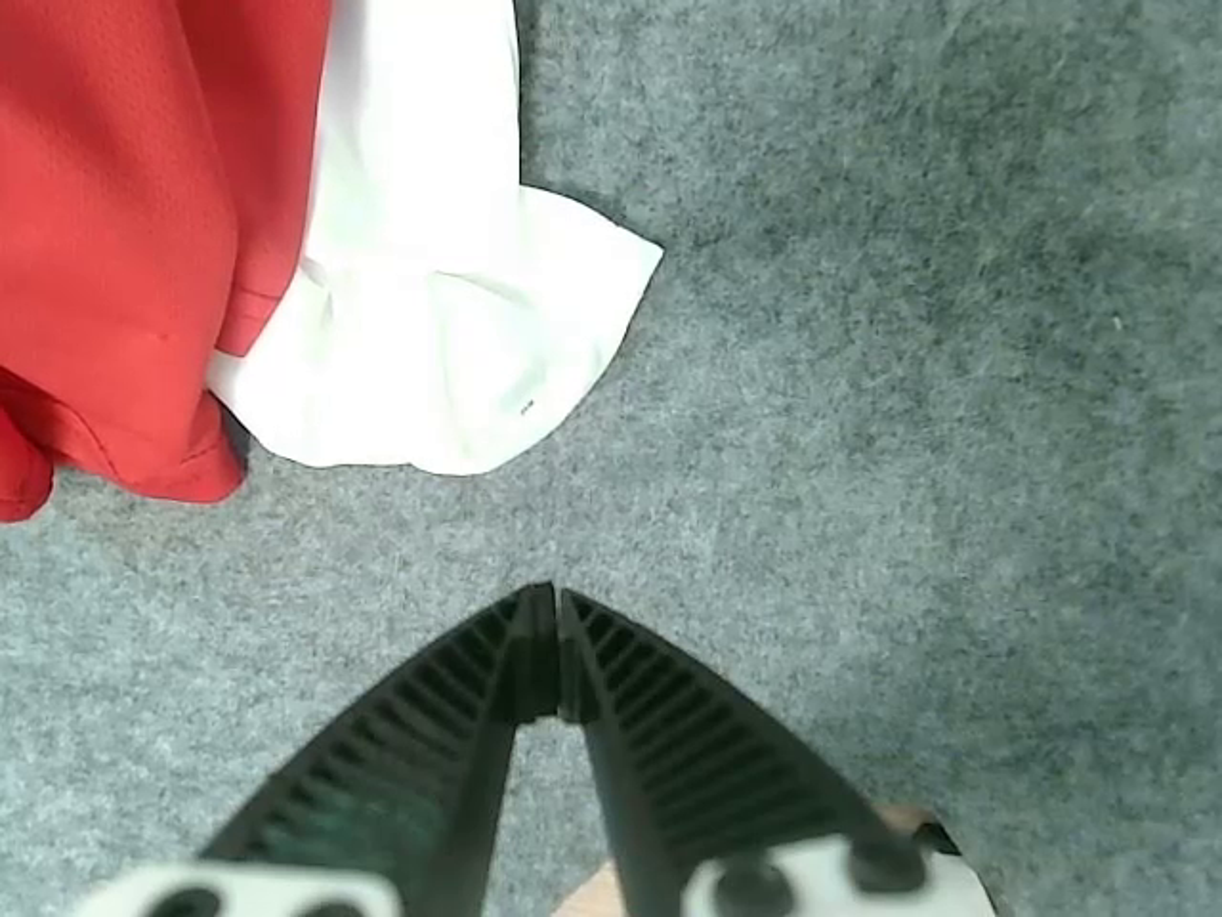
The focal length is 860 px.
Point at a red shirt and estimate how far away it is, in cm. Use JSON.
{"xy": [134, 230], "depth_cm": 15.4}
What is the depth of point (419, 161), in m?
0.197
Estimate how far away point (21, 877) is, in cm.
26.6
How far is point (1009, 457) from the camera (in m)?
0.220
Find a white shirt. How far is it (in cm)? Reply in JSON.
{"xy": [442, 325], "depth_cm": 20.1}
